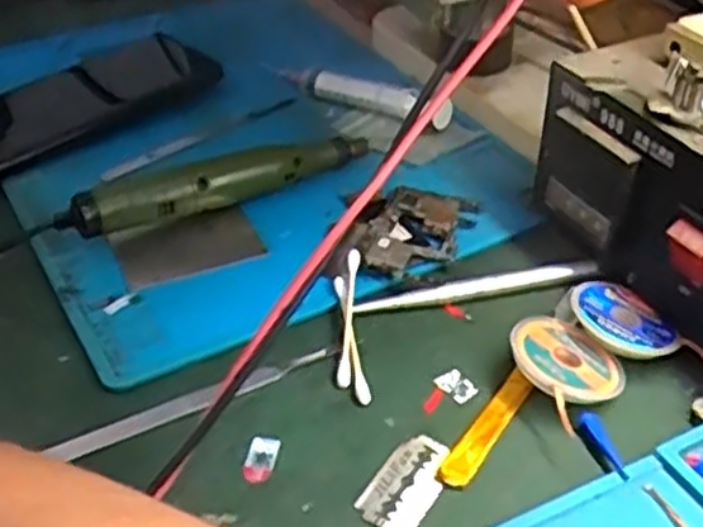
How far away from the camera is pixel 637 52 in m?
0.391

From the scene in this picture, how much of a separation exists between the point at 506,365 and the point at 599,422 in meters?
0.043

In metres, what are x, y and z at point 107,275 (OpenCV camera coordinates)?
(-0.112, 0.006, 0.398)

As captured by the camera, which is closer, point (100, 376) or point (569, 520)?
point (569, 520)

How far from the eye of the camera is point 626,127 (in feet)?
1.143

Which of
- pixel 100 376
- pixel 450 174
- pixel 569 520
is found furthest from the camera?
pixel 450 174

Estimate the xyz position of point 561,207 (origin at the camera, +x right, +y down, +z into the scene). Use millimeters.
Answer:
(93, -25, 389)

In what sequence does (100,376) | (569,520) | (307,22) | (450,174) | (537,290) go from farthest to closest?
(307,22), (450,174), (537,290), (100,376), (569,520)

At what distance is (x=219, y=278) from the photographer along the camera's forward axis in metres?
0.403

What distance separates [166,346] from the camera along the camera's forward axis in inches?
14.34

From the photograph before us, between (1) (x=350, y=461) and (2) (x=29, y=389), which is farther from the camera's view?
(2) (x=29, y=389)

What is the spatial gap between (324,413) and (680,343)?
0.144 metres

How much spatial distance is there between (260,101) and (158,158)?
0.080m

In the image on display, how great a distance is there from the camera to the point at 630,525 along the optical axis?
0.962 ft

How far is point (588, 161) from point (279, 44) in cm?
23.4

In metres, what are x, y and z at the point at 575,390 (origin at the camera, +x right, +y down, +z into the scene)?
(0.082, 0.047, 0.322)

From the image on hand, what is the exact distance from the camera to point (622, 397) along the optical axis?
0.340m

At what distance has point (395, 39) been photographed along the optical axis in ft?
1.914

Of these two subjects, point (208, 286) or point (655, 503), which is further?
point (208, 286)

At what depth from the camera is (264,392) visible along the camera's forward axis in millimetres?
344

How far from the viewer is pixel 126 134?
1.628ft

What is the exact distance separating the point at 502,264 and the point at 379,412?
4.20 inches

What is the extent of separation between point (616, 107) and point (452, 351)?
11.9 cm
